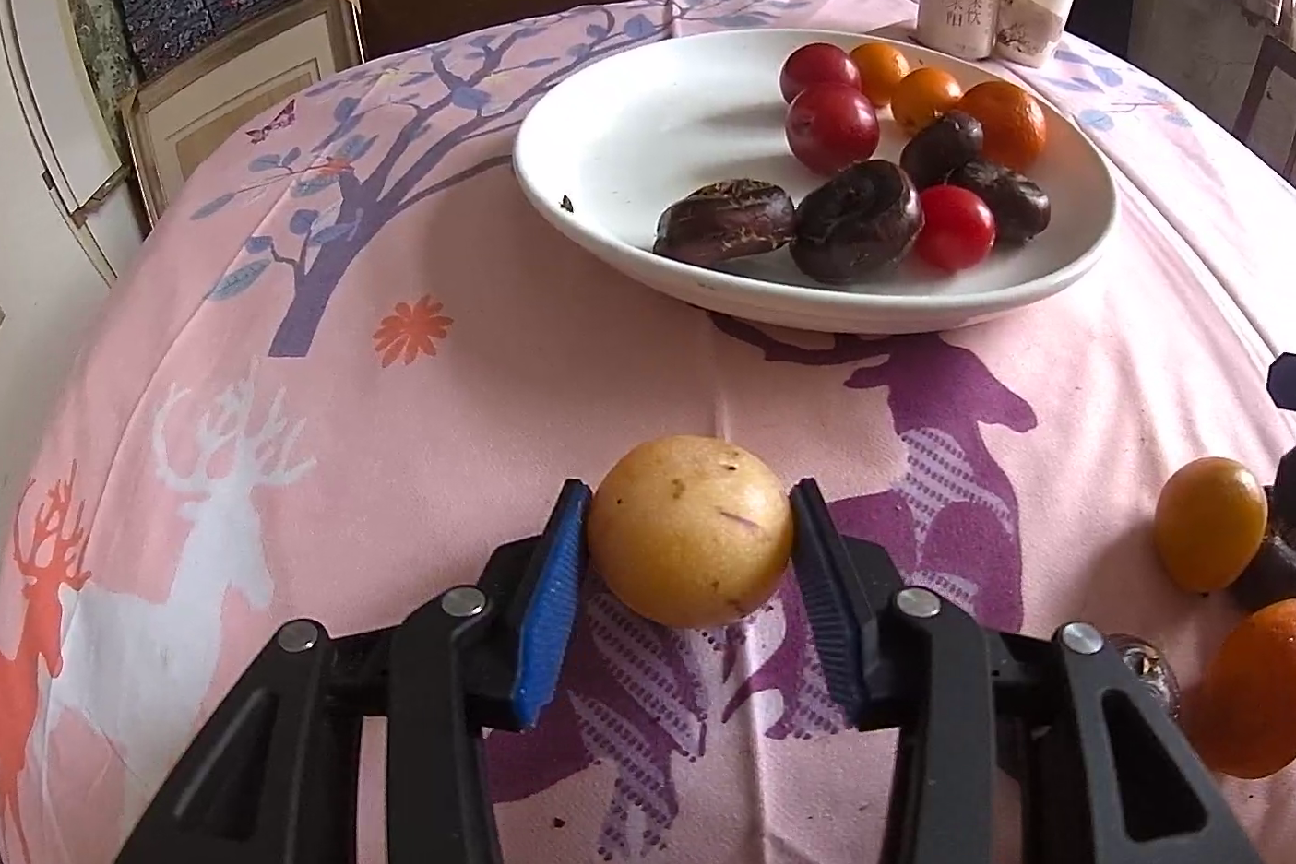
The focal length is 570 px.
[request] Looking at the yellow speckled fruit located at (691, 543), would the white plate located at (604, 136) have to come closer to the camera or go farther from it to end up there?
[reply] closer
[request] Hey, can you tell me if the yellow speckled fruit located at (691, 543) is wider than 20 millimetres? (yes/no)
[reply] yes
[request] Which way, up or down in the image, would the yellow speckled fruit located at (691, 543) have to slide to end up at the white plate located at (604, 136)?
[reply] up
